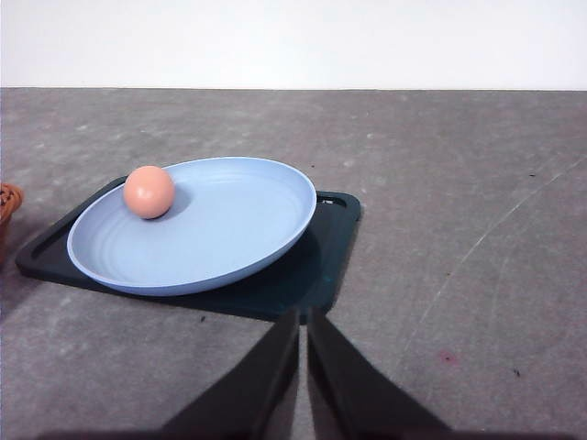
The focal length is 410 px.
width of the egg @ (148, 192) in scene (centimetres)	4
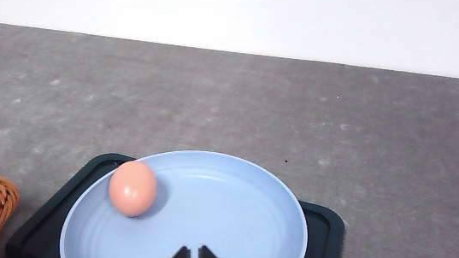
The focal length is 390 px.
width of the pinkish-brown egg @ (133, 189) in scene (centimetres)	4
